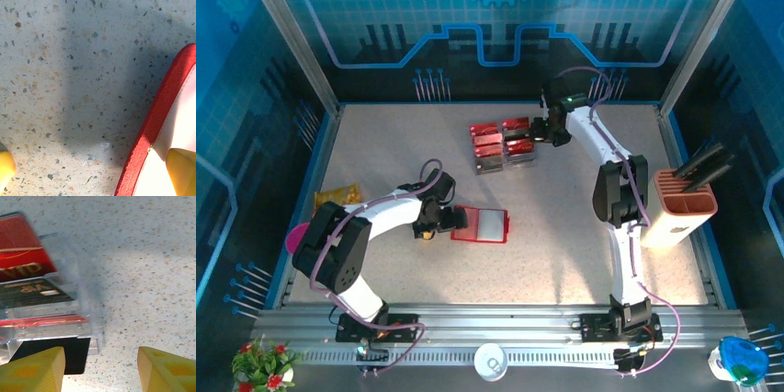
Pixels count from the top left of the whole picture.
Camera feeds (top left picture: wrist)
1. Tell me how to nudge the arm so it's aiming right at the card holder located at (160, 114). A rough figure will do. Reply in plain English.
I'd say 4 centimeters right and 3 centimeters up.
